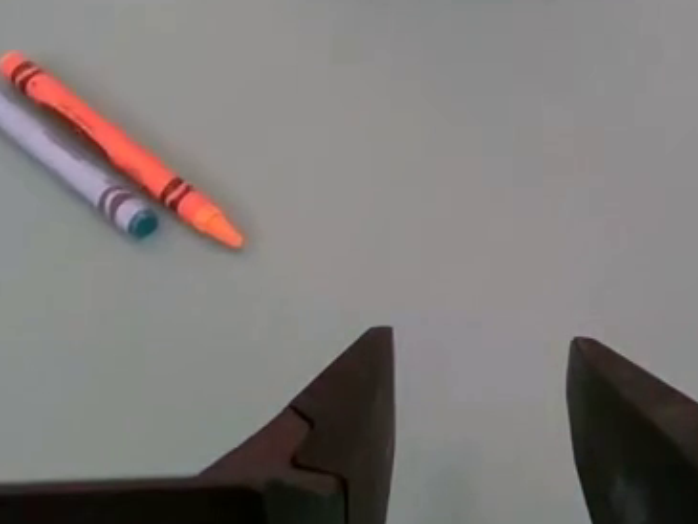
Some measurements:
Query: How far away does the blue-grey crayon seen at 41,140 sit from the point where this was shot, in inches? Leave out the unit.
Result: 7.2
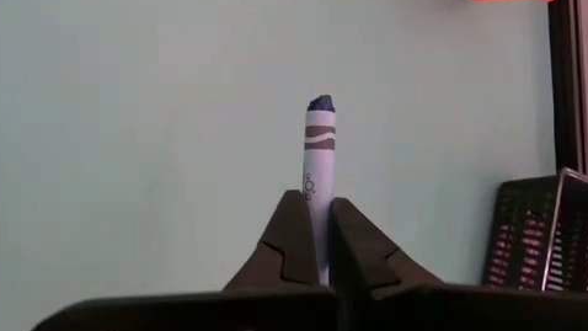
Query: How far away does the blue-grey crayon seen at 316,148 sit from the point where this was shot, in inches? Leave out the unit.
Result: 4.2
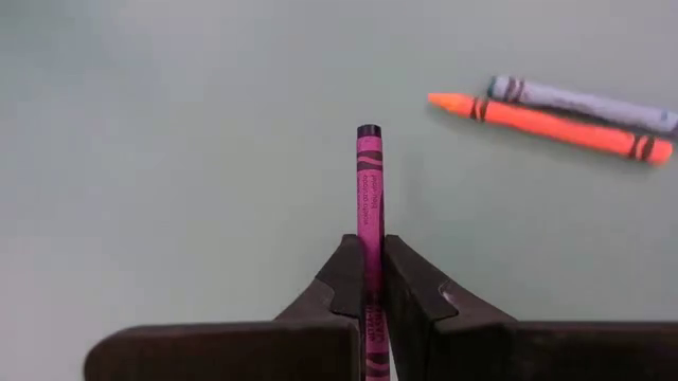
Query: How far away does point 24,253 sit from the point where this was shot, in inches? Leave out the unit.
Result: 9.0
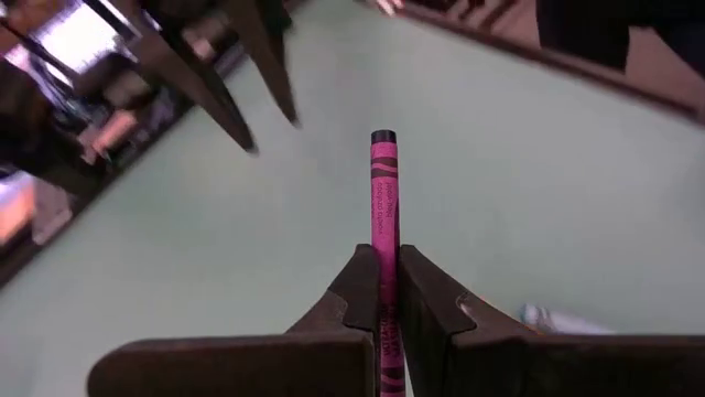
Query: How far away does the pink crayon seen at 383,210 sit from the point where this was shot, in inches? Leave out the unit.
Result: 4.5
